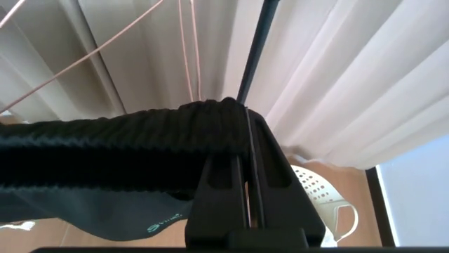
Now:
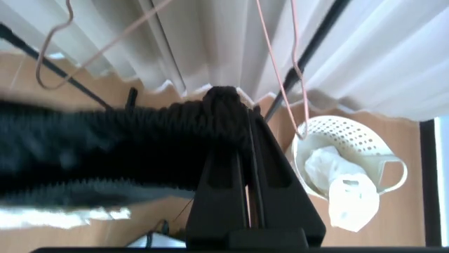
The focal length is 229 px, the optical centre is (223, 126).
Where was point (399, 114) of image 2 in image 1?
[346, 162]
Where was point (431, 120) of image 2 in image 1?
[374, 167]
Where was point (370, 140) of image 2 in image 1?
[322, 186]
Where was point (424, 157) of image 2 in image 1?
[375, 202]
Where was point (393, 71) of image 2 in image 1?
[330, 121]
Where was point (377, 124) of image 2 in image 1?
[329, 173]
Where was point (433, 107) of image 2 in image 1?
[372, 155]
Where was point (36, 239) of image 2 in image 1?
out of view
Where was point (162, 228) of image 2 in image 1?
out of view
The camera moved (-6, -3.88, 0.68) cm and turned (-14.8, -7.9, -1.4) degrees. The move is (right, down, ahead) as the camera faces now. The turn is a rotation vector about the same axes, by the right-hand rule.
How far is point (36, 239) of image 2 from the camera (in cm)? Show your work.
In image 1: out of view, so can't triangulate
Depth by eye ≈ 118.7 cm
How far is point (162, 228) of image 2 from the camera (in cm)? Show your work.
In image 1: out of view, so can't triangulate
Depth by eye ≈ 101.2 cm
